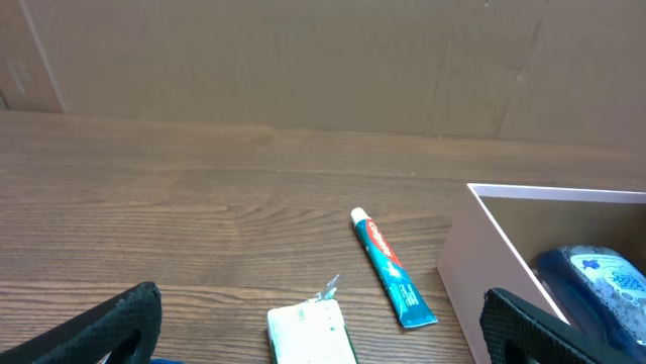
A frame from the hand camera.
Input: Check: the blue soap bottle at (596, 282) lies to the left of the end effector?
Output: no
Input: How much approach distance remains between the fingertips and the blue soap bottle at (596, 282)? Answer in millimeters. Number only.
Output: 140
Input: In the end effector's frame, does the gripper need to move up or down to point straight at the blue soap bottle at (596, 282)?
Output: down
